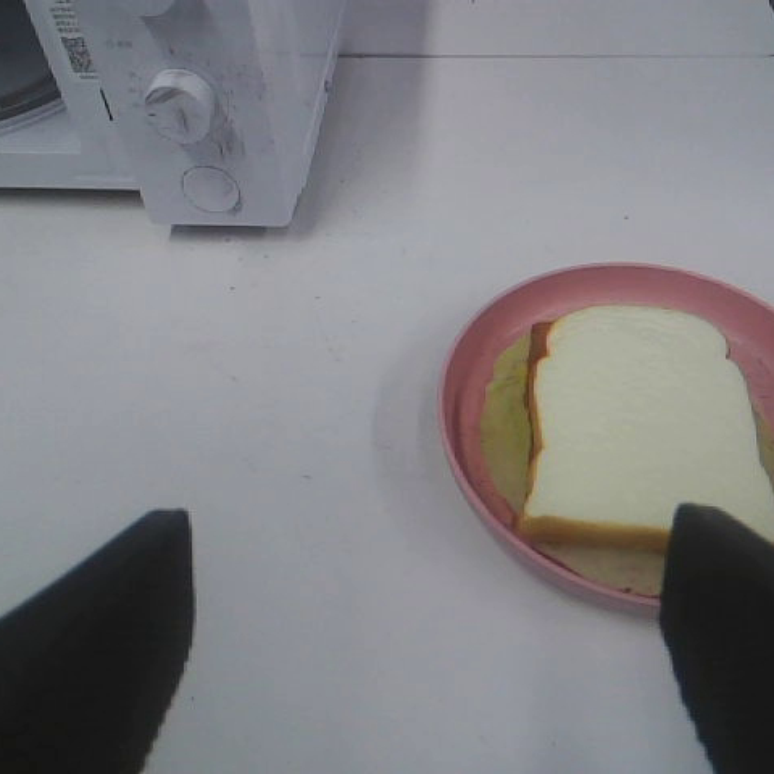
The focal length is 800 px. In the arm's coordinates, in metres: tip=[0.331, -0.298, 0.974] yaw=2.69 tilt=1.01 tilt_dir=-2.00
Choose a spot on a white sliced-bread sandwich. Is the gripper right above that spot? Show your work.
White sliced-bread sandwich: at (642, 421)
Going straight down, the gripper lands: below the image
Error right in the image ≈ 0.098 m
Error up in the image ≈ 0.151 m
Image right, in the arm's axes = (cos(yaw), sin(yaw)) = (cos(2.69), sin(2.69)) = (-0.900, 0.436)
Image up, in the arm's axes = (-sin(yaw), cos(yaw)) = (-0.436, -0.900)
Move = error right × image right + error up × image up = 0.098 × (-0.900, 0.436) + 0.151 × (-0.436, -0.900) = (-0.154, -0.093) m
New position = tip + move = (0.331, -0.298) + (-0.154, -0.093) = (0.177, -0.391) m
Length of the move = √((-0.154)² + (-0.093)²) = 0.180 m
Lined up (within 0.02 m)? 0.180 ≥ 0.02, so no
